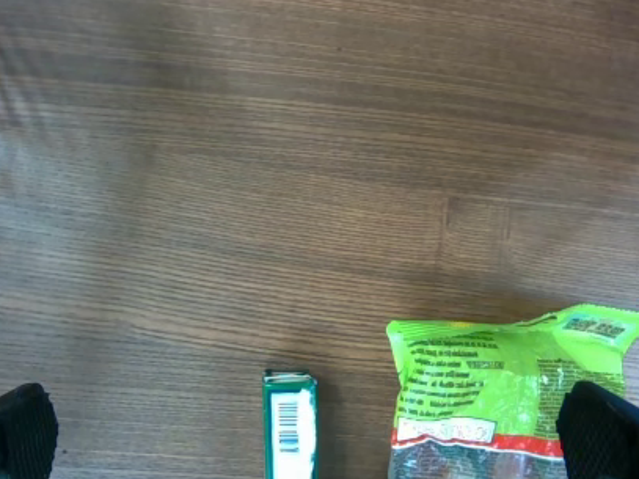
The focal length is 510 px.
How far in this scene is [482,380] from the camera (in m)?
0.243

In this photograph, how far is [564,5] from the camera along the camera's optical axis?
31.0 cm

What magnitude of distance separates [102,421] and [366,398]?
13.5 cm

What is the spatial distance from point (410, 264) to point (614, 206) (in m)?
0.129

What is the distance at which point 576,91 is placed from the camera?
0.305 meters

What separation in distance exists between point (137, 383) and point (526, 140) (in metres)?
0.253

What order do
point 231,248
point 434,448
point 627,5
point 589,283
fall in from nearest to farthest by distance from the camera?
1. point 434,448
2. point 231,248
3. point 589,283
4. point 627,5

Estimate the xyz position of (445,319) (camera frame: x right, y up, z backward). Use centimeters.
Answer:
(6.8, -4.4, -28.0)

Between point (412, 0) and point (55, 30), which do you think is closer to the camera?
point (55, 30)

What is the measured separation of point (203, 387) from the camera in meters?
0.261

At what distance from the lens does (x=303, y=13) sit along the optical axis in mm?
290

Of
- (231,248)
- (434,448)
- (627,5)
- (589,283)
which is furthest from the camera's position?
(627,5)

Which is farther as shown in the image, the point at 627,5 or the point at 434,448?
the point at 627,5

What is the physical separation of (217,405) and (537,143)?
232 millimetres

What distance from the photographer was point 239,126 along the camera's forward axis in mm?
278

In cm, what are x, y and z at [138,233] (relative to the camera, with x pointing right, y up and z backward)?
(-9.5, 0.3, -26.6)

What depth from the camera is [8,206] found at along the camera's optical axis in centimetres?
25.9

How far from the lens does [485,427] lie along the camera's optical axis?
245 millimetres

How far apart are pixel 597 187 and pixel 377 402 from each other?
0.586 feet

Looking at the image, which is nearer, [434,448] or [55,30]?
[434,448]

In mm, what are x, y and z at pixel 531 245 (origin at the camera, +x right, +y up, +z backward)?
(120, -3, -291)

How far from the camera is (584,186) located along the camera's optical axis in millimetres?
299

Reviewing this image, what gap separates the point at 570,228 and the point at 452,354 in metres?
0.115
